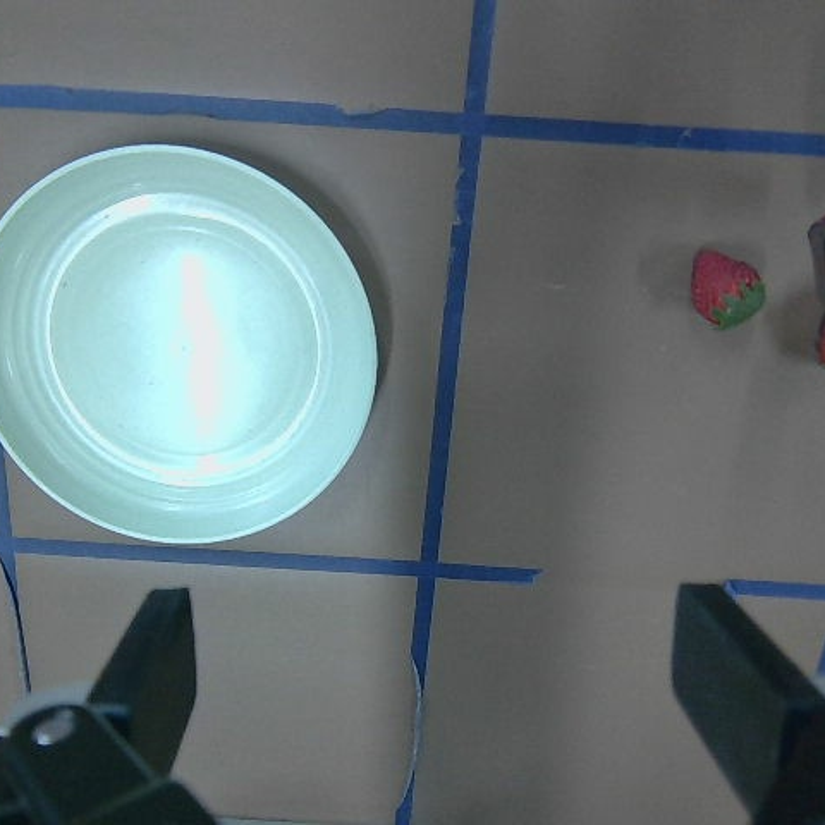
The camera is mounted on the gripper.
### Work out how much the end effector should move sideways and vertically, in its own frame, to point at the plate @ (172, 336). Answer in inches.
Move 4.7 inches left and 0.9 inches up.

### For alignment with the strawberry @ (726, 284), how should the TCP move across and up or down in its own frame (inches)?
Shift 5.7 inches right and 2.0 inches up.

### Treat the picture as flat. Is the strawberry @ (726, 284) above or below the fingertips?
The strawberry @ (726, 284) appears above the fingertips in the picture.

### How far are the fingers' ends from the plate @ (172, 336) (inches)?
The plate @ (172, 336) is 11.1 inches away.

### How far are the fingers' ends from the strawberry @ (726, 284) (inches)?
The strawberry @ (726, 284) is 10.9 inches away.

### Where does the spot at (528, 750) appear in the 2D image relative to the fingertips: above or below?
In the 2D image, the spot at (528, 750) is below the fingertips.

